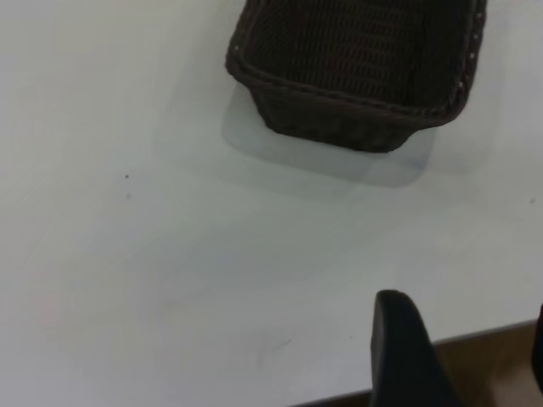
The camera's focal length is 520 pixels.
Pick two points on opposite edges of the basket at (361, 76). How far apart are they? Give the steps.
Actual span ≈ 19.5 cm
Edge pixels: (232, 76), (473, 76)
Span in the image = 473 - 232 = 241 px
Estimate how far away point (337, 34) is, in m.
0.554
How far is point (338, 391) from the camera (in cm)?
41.3
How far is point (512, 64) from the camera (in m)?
0.550
